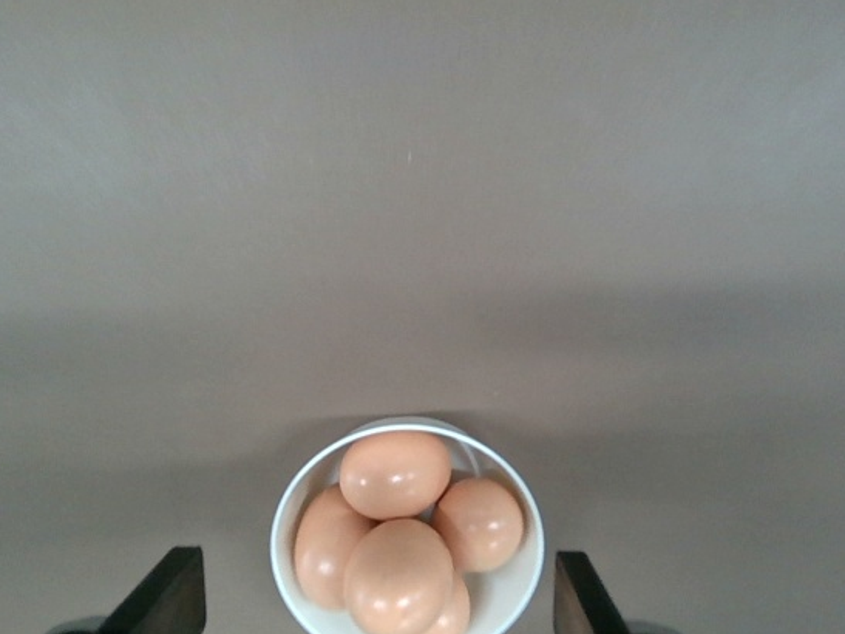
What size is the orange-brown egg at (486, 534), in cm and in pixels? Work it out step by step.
Actual size ≈ 4.2 cm
Endpoints: (456, 483), (503, 563)
Size in the image = √((503 - 456)² + (563 - 483)²) = 93 px
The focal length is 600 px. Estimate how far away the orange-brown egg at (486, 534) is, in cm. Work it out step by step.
Distance = focal length × actual size / size in the image = 600 × 4.2 / 93 = 27.1 cm
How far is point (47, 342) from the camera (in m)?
0.28
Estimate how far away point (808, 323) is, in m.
0.29
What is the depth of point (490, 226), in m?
0.28
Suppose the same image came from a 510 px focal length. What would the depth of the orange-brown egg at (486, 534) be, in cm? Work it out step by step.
Distance = focal length × actual size / size in the image = 510 × 4.2 / 93 = 23.0 cm
